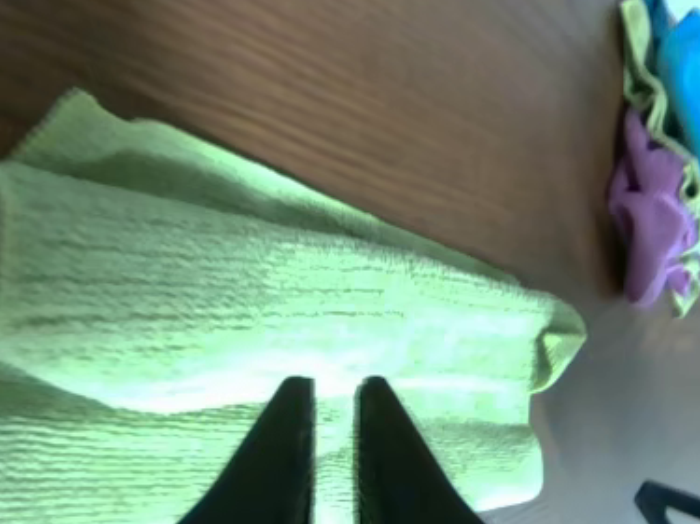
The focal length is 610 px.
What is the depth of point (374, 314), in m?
0.226
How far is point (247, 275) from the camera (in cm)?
17.9
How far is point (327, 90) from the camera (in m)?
0.247
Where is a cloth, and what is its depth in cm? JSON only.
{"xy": [654, 220], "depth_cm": 46.2}
